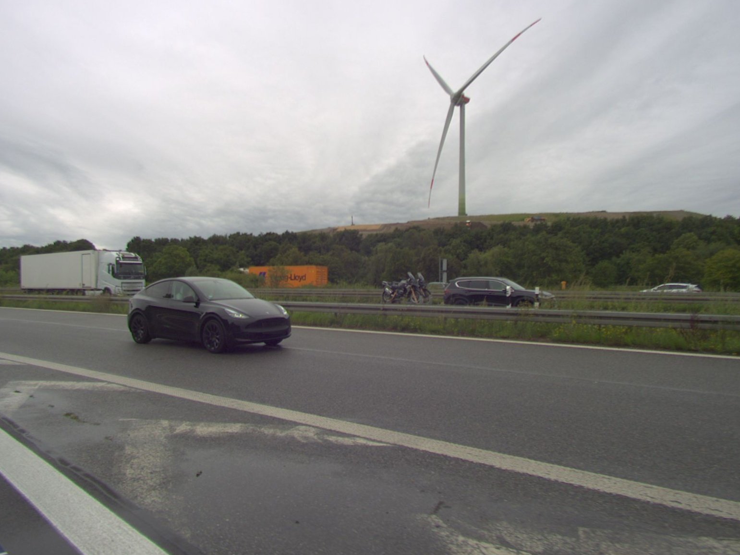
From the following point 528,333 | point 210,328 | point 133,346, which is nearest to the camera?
point 133,346

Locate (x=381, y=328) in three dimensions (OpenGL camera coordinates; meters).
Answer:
(0.33, -1.47, -14.25)

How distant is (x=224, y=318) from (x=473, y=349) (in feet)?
19.4

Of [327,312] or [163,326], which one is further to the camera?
[327,312]

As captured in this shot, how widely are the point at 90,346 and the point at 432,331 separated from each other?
8.59m

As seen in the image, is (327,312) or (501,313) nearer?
(501,313)

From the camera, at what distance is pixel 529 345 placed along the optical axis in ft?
35.2

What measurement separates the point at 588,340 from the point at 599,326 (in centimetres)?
57

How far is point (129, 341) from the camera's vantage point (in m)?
11.4

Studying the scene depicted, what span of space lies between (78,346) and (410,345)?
7427mm

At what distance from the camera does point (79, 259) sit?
37073mm

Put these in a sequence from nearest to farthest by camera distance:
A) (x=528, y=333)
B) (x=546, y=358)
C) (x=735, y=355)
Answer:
(x=546, y=358) → (x=735, y=355) → (x=528, y=333)

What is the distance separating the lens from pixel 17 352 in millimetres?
9717

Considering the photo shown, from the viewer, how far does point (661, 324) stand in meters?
11.0

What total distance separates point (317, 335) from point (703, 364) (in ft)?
26.5

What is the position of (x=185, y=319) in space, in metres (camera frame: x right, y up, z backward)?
(-4.35, -0.98, -11.03)

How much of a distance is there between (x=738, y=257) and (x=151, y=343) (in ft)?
322

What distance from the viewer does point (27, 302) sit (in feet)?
90.7

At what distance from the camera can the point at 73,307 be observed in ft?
80.5

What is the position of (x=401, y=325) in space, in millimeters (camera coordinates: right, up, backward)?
(901, -1359, -14160)

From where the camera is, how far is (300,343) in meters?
11.1

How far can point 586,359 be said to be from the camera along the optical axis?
29.9 ft

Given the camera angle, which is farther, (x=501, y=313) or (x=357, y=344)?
(x=501, y=313)
